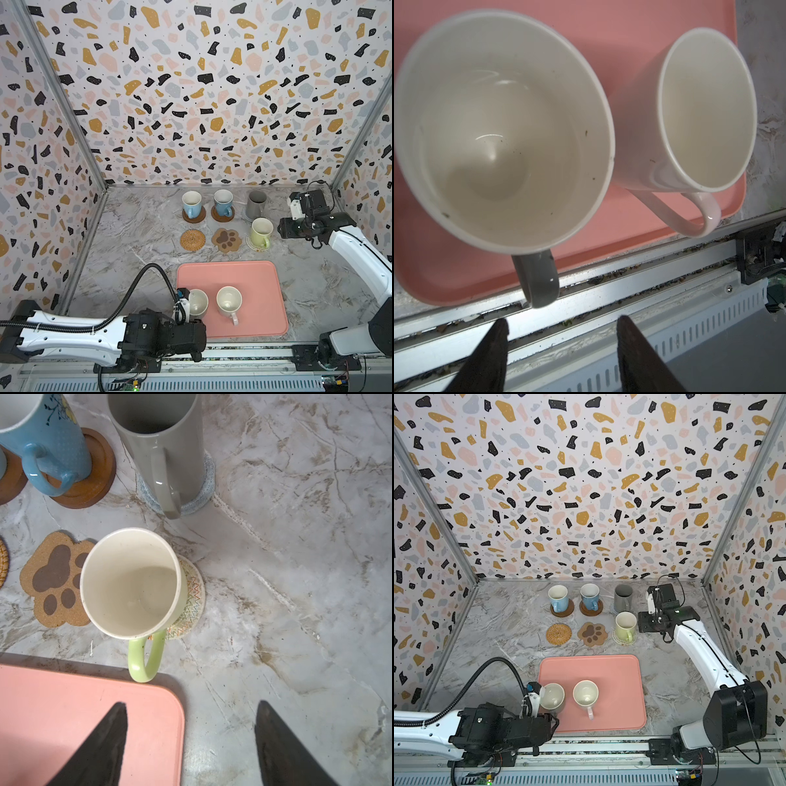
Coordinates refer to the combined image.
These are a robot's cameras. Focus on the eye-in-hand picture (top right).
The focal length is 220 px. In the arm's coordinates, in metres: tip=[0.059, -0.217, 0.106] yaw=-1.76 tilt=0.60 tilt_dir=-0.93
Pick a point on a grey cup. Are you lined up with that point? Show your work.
Grey cup: pixel (503, 132)
Where the gripper would land, going straight down: (514, 264)
Offset right in the image ≈ -0.012 m
Offset up in the image ≈ 0.093 m
Image right, in the arm's axes = (cos(yaw), sin(yaw)) = (cos(-1.76), sin(-1.76)) = (-0.188, -0.982)
Image up, in the arm's axes = (-sin(yaw), cos(yaw)) = (0.982, -0.188)
Move = offset right × image right + offset up × image up = -0.012 × (-0.188, -0.982) + 0.093 × (0.982, -0.188) = (0.094, -0.006) m
Target = tip + move = (0.059, -0.217) + (0.094, -0.006) = (0.153, -0.223) m
Length of the move = √(0.094² + (-0.006)²) = 0.094 m
Lined up (within 0.02 m)? 0.094 ≥ 0.02, so no
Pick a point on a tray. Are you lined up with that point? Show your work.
Tray: pixel (608, 20)
Where the gripper would land, going straight down: (514, 264)
Offset right in the image ≈ 0.092 m
Offset up in the image ≈ 0.209 m
Image right, in the arm's axes = (cos(yaw), sin(yaw)) = (cos(-1.76), sin(-1.76)) = (-0.188, -0.982)
Image up, in the arm's axes = (-sin(yaw), cos(yaw)) = (0.982, -0.188)
Move = offset right × image right + offset up × image up = 0.092 × (-0.188, -0.982) + 0.209 × (0.982, -0.188) = (0.188, -0.130) m
Target = tip + move = (0.059, -0.217) + (0.188, -0.130) = (0.247, -0.347) m
Length of the move = √(0.188² + (-0.130)²) = 0.229 m
Lined up (within 0.02 m)? 0.229 ≥ 0.02, so no
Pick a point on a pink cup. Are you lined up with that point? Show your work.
Pink cup: pixel (706, 108)
Where the gripper would land, going straight down: (514, 264)
Offset right in the image ≈ 0.117 m
Offset up in the image ≈ 0.110 m
Image right, in the arm's axes = (cos(yaw), sin(yaw)) = (cos(-1.76), sin(-1.76)) = (-0.188, -0.982)
Image up, in the arm's axes = (-sin(yaw), cos(yaw)) = (0.982, -0.188)
Move = offset right × image right + offset up × image up = 0.117 × (-0.188, -0.982) + 0.110 × (0.982, -0.188) = (0.086, -0.136) m
Target = tip + move = (0.059, -0.217) + (0.086, -0.136) = (0.145, -0.353) m
Length of the move = √(0.086² + (-0.136)²) = 0.161 m
Lined up (within 0.02 m)? 0.161 ≥ 0.02, so no
